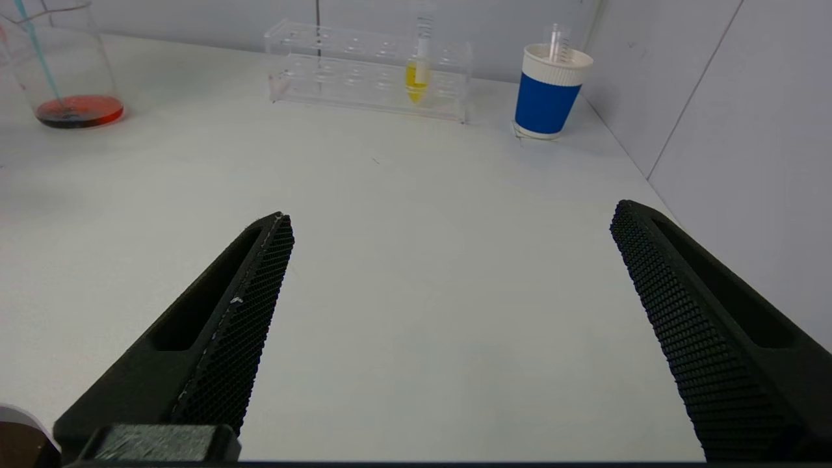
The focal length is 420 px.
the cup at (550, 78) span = 90 millimeters
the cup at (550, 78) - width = 63 millimeters
